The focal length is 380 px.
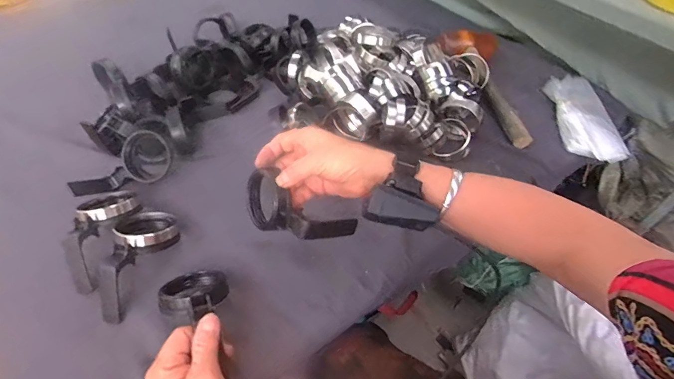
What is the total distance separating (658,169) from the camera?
30.87 inches

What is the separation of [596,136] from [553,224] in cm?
35.6

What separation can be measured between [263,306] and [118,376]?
0.516ft

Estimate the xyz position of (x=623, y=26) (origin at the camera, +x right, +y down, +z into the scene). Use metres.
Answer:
(0.411, -0.234, 0.541)

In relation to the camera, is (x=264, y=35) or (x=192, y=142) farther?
(x=264, y=35)

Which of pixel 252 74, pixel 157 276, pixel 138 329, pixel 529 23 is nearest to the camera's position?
pixel 138 329

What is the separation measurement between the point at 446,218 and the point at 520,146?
0.299 metres

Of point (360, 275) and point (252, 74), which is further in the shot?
point (252, 74)

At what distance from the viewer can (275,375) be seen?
0.420 metres

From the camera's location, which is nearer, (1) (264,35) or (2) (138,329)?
(2) (138,329)

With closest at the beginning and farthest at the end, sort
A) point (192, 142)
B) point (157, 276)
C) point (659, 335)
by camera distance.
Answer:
point (659, 335) < point (157, 276) < point (192, 142)

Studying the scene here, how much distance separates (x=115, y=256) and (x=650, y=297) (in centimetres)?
48.5

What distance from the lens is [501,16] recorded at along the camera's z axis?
803 millimetres

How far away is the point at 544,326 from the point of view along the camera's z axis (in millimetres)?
765

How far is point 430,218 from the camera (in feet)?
1.204

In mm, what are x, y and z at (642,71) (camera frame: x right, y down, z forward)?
(502, -194, 620)

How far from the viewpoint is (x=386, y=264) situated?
0.468 metres

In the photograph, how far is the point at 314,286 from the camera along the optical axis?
17.70 inches

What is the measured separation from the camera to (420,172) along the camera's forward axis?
0.381 meters

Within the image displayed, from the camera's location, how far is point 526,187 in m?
0.371

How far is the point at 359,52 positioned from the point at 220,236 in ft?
1.226

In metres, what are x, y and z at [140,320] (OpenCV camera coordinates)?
(-0.219, 0.147, 0.422)

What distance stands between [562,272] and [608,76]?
0.532 metres
